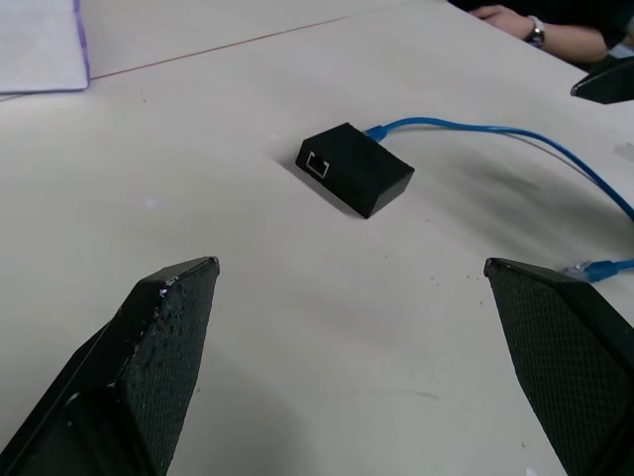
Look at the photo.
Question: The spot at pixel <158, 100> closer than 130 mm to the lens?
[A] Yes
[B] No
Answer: [B]

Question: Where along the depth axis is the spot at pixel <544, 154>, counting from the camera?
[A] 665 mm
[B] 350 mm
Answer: [B]

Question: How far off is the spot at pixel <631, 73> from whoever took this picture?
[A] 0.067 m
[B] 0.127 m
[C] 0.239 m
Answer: [C]

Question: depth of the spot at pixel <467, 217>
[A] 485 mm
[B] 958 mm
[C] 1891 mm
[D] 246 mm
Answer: [D]

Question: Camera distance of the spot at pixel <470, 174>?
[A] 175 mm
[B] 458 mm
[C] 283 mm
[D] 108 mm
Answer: [C]

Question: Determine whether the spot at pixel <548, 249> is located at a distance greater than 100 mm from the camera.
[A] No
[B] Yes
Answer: [B]

